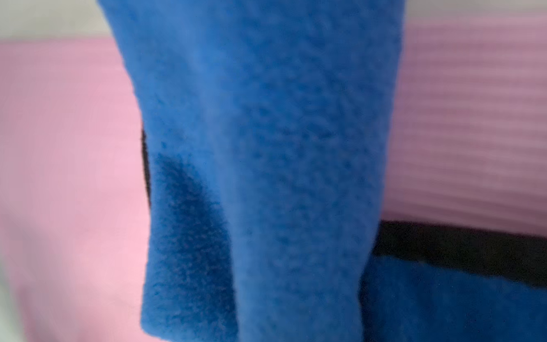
The estimated depth of the spot at pixel column 412, row 155 from the camera is 3.0 inches.
The distance from the spot at pixel column 211, row 299 to the spot at pixel column 142, row 210 is 2.2 inches.
Checking the spot at pixel column 112, row 336 against the spot at pixel column 142, row 210, the one with less depth is the spot at pixel column 142, row 210.
Between the spot at pixel column 414, row 222 and the spot at pixel column 24, row 0, the one closer to the camera is the spot at pixel column 414, row 222.
The distance of the spot at pixel column 112, row 336 from the spot at pixel column 412, row 155 is about 7.1 inches.
From the viewpoint of this photo, the spot at pixel column 137, row 82 is 4.0 inches away.
